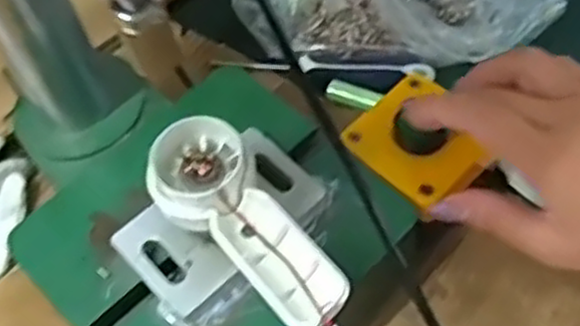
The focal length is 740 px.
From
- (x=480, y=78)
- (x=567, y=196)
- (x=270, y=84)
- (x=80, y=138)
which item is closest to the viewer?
(x=567, y=196)

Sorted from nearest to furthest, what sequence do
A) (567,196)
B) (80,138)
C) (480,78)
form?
(567,196) < (480,78) < (80,138)

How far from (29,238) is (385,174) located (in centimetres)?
19.2

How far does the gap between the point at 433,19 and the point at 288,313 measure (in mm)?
274

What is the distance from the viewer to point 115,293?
1.231 ft

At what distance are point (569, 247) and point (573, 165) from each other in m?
0.041

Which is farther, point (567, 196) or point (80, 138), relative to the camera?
point (80, 138)

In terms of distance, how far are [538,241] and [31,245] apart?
0.845 ft

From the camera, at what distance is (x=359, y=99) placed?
0.484 metres

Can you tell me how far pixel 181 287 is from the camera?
363 mm

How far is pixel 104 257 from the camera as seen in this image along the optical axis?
0.388 metres

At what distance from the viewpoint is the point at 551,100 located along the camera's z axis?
34.7cm

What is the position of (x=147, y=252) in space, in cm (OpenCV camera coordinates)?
(-7.1, 4.4, 37.4)

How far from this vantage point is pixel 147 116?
0.434 meters

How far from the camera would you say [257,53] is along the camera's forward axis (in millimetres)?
509

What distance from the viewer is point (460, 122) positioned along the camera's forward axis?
0.350 m

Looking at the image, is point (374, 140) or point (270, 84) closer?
point (374, 140)

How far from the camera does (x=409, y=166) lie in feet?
1.303

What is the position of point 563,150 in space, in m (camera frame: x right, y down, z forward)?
(0.124, -0.005, 0.332)

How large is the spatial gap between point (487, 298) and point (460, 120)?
0.378 ft

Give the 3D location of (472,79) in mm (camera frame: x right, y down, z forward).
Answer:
(94, -43, 377)

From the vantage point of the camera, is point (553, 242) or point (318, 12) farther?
point (318, 12)

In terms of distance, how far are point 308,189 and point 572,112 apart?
0.442 feet
